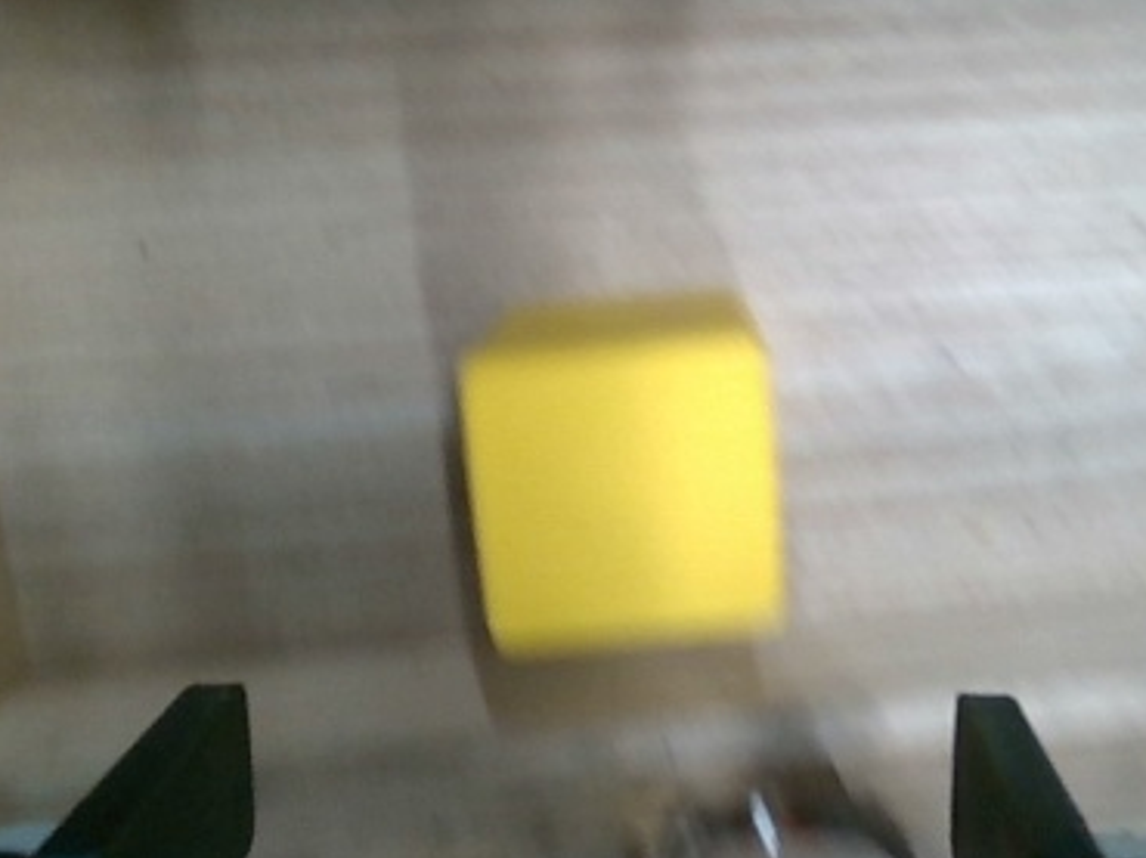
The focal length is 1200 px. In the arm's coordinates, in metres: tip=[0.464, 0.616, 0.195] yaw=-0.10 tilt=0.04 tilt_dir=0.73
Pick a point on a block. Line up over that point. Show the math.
Block: at (624, 469)
Going straight down, the gripper lands at: (619, 625)
Gap right in the picture ≈ 0.001 m
Gap up in the picture ≈ 0.027 m
Picture right, in the arm's axes = (cos(yaw), sin(yaw)) = (cos(-0.10), sin(-0.10)) = (0.995, -0.100)
Picture up, in the arm's axes = (-sin(yaw), cos(yaw)) = (0.100, 0.995)
Move = gap right × picture right + gap up × picture up = 0.001 × (0.995, -0.100) + 0.027 × (0.100, 0.995) = (0.004, 0.027) m
Target = tip + move = (0.464, 0.616) + (0.004, 0.027) = (0.468, 0.643) m
Length of the move = √(0.004² + 0.027²) = 0.027 m
Lined up before the move (within 0.02 m)? 0.027 ≥ 0.02, so no
